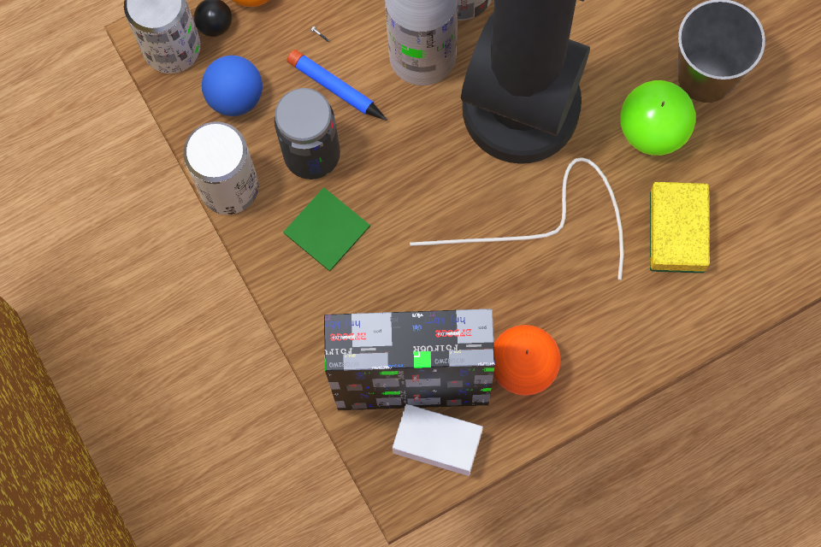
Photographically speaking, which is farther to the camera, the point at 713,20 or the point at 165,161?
the point at 165,161

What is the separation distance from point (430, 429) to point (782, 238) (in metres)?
0.441

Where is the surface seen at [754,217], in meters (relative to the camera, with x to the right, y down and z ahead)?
(0.375, -0.061, 1.795)

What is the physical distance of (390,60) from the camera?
1.839 meters

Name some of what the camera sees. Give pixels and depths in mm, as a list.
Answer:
- ball (232, 85): 1776 mm

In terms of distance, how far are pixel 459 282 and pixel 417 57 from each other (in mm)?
246

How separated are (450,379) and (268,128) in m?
0.399

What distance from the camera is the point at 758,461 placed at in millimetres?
2493

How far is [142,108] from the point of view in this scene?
2.659 metres

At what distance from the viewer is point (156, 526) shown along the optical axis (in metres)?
2.482

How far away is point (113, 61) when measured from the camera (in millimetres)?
2681

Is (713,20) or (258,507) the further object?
(258,507)

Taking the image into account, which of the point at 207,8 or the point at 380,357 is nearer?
the point at 380,357

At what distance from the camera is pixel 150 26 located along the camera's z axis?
1.733 m

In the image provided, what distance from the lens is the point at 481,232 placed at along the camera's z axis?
5.890ft

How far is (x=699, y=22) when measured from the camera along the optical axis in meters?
1.781

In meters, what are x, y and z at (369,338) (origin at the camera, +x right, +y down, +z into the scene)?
(-0.039, 0.061, 1.554)

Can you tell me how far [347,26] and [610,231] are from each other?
1.240ft
